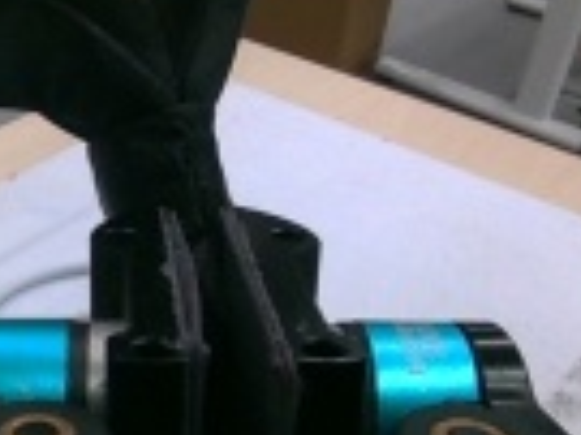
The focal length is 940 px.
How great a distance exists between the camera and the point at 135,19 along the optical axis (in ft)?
0.315

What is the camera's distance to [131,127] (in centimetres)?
9.5

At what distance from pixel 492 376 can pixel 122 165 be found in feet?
0.133

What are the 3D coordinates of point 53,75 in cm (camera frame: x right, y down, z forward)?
(-2.5, -1.5, 9.5)

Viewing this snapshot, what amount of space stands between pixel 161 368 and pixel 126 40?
0.118ft

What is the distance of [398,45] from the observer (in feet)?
8.479

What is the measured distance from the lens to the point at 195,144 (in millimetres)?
97

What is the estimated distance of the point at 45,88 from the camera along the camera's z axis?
0.096 metres

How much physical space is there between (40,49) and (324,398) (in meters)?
0.045

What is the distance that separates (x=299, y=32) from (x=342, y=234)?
1754 millimetres

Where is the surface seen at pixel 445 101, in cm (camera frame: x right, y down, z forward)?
(34.9, -27.3, 232.9)

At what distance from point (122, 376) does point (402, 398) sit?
24 mm

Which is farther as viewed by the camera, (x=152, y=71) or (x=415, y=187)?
(x=415, y=187)

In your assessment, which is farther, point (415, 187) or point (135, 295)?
point (415, 187)

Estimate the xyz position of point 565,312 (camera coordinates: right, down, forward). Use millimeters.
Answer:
(127, 45, 477)

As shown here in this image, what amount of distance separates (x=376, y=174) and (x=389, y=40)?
209.1 centimetres

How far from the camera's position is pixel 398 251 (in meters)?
0.498

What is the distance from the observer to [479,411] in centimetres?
7.7

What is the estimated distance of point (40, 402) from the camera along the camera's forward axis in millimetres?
72

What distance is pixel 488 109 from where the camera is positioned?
89.55 inches
